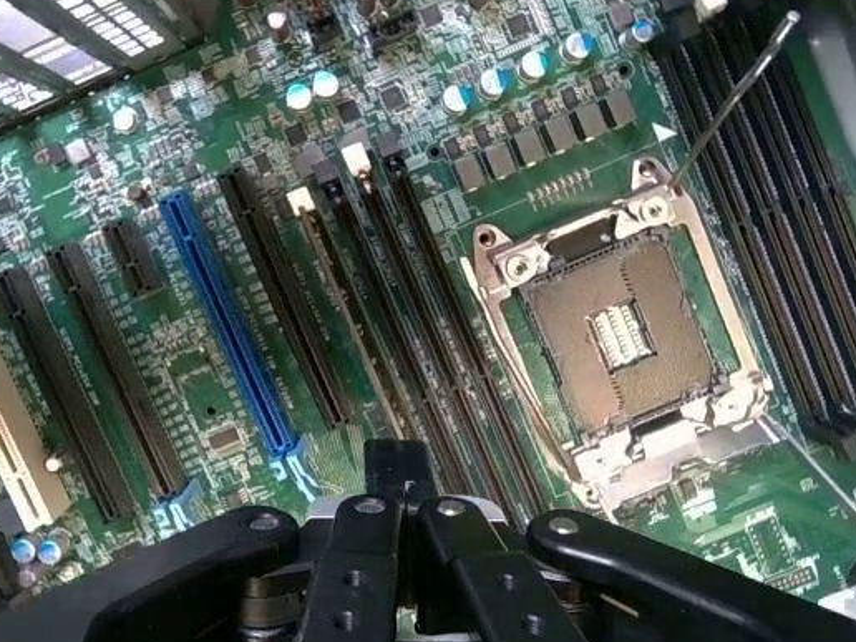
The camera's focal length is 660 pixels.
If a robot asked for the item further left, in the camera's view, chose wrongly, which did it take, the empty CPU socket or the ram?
the empty CPU socket

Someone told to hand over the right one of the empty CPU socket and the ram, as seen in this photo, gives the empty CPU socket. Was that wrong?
no

